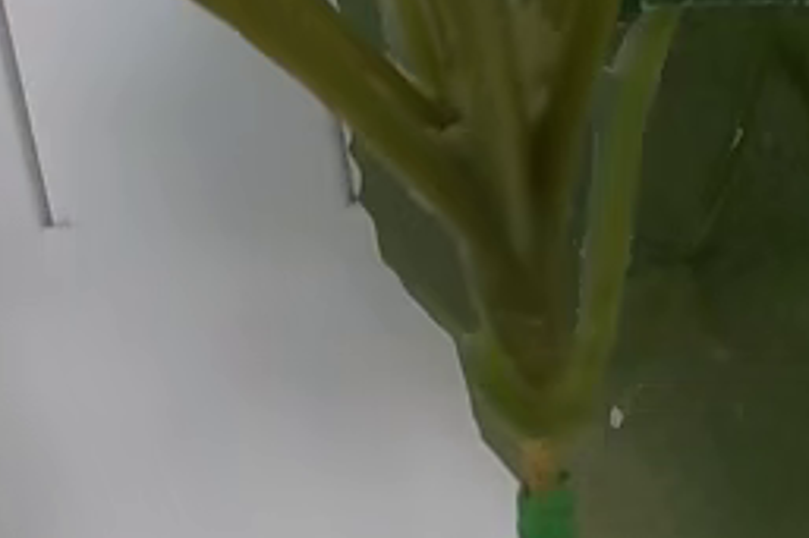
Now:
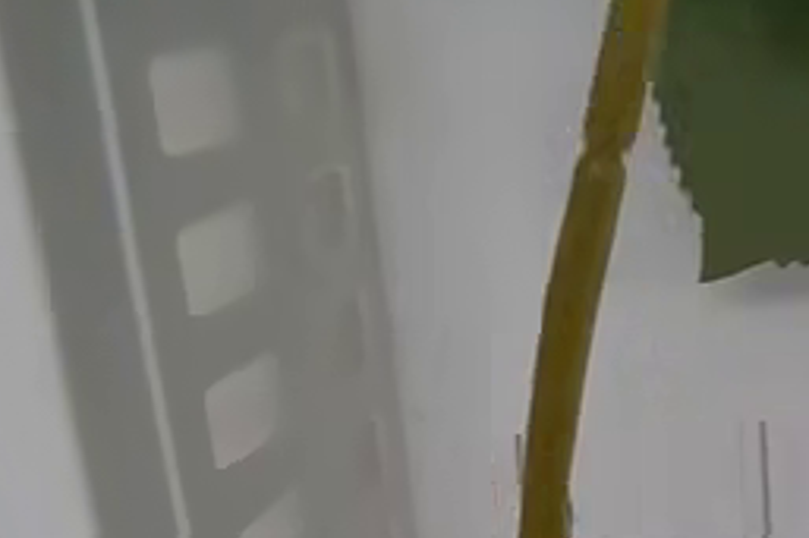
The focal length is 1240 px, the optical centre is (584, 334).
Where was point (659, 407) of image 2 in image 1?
out of view
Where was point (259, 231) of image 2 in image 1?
out of view
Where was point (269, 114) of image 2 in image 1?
out of view
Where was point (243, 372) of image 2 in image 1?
out of view
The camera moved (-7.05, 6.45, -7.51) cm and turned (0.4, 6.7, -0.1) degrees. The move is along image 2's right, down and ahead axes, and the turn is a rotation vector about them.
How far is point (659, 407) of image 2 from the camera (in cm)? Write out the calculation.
Same point in image 1: out of view, so can't triangulate
Depth by eye ≈ 25.6 cm
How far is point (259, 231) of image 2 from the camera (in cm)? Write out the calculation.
Same point in image 1: out of view, so can't triangulate
Depth by eye ≈ 20.8 cm
